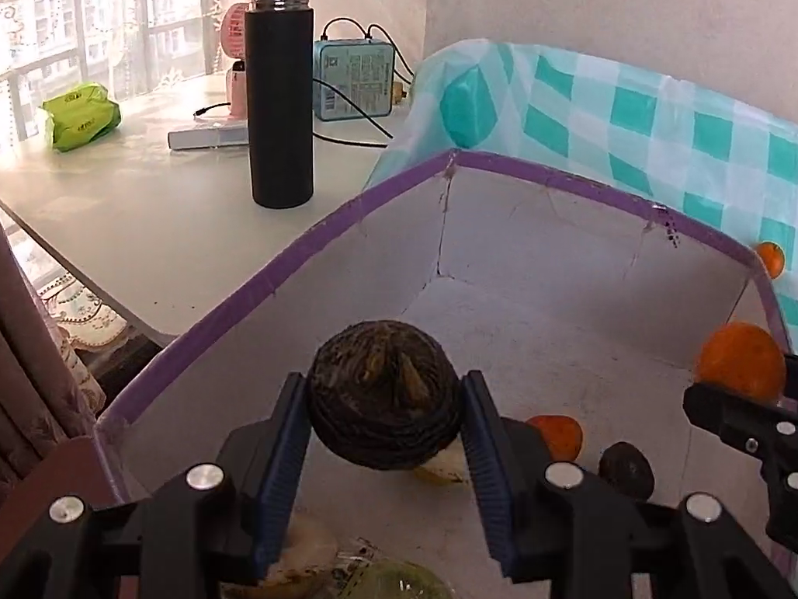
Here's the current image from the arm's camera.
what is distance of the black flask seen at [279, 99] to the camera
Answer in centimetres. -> Approx. 41.8 cm
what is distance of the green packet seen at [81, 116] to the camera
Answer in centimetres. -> Approx. 62.4 cm
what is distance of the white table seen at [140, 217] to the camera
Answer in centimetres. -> Approx. 45.6 cm
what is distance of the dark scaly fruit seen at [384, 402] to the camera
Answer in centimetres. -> Approx. 10.8 cm
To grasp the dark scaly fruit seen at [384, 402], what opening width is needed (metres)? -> Approx. 0.037 m
